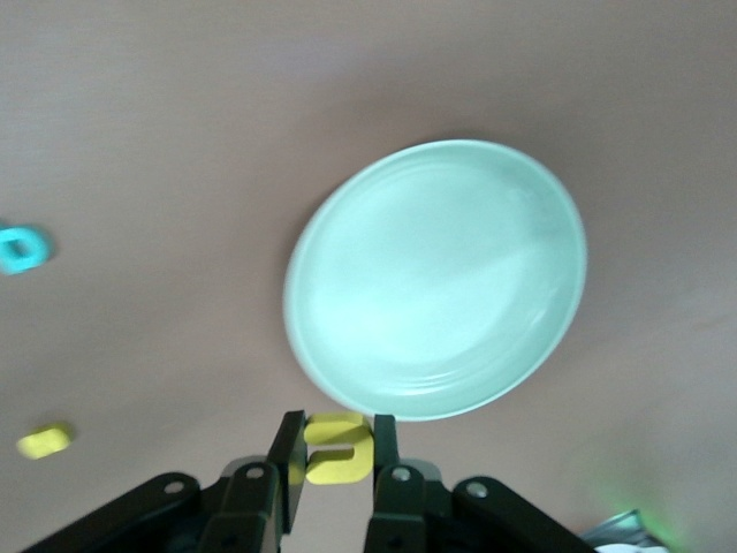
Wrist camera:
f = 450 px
What's the camera's distance to the point at [374, 72] (centimeters)? Roughly is fine. -> It's 25 centimeters away.
Point to the green plate. It may not be in the frame, in which case answer None. -> [437, 277]
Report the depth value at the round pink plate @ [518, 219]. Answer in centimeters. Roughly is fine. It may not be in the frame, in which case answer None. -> None
